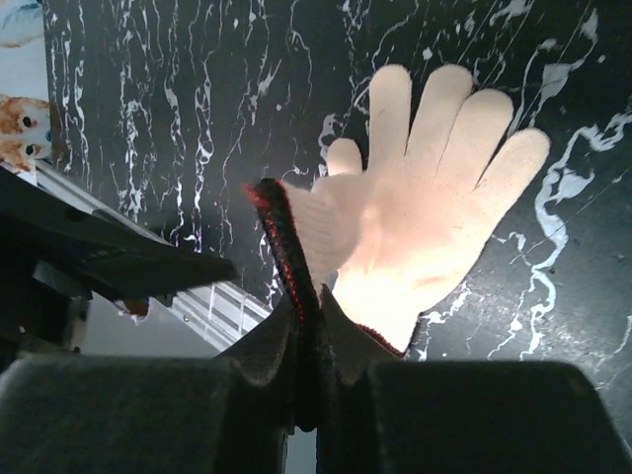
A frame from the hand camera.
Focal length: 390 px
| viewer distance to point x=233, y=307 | 43.9 centimeters |
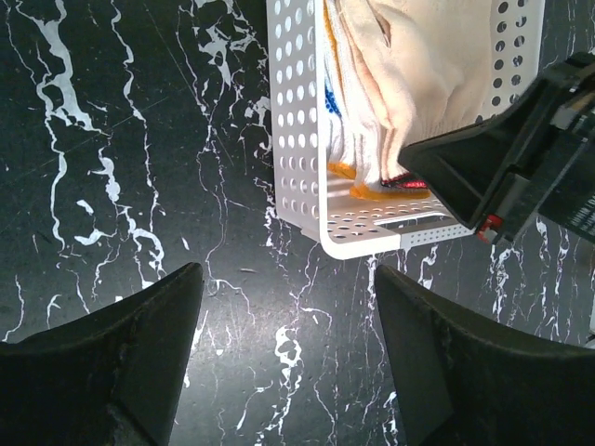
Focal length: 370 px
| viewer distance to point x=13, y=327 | 22.6 centimeters |
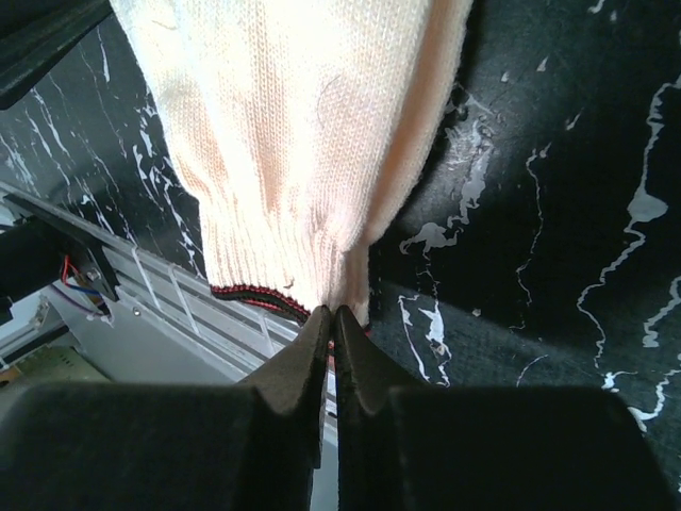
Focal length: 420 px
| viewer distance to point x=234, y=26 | 11.0 centimeters |
